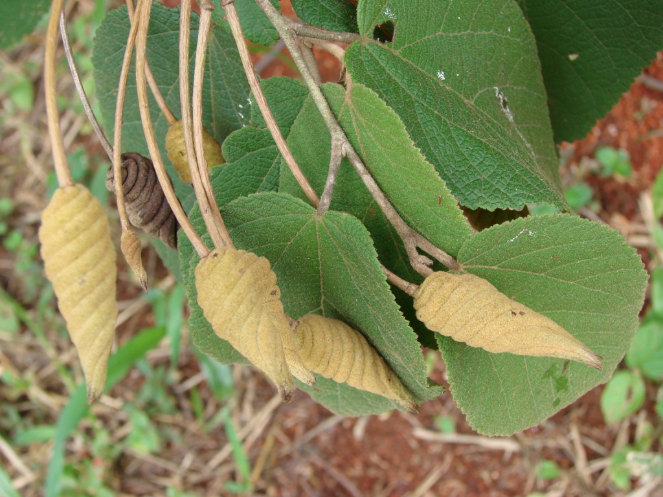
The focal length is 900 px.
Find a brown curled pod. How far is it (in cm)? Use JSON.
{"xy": [83, 276], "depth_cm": 19.0}
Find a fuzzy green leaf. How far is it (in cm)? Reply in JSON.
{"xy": [330, 283], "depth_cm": 23.6}
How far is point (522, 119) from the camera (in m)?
0.26
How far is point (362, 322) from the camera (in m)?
0.23
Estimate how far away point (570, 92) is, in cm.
29.5
